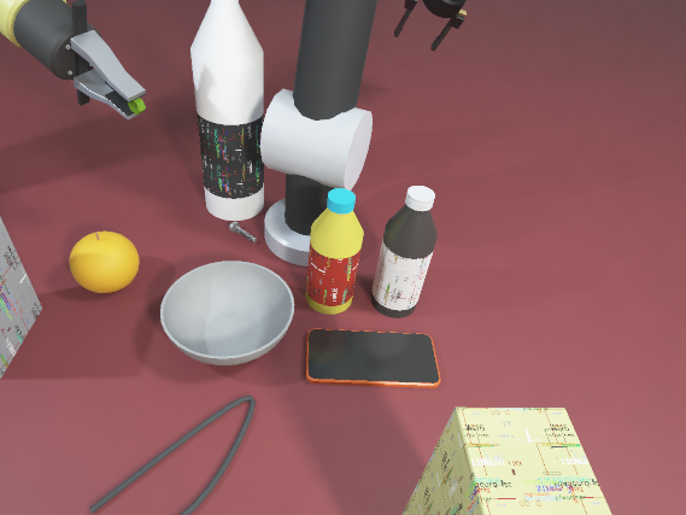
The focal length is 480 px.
Please tell me the depth of the phone at 371,358 as seen from the camera. Give it in centimetres.
Answer: 54.9cm
Looking at this photo, what's the depth of the bowl at 227,312? Give it in centimetres.
Answer: 58.2cm
Give me the depth of the bottle at 229,105. Give it in centimetres.
Answer: 60.0cm
So how far away from us is the point at 423,287 in this picture? Give it in centimetres.
Answer: 65.7cm
Let me know the depth of the point at 440,486. Give it in centimetres.
Answer: 29.9cm
Which one is less deep in the scene, the point at 532,173 or the point at 194,74?
Answer: the point at 194,74
Depth to the point at 358,376, please. Give it in centimetres.
Answer: 52.9cm
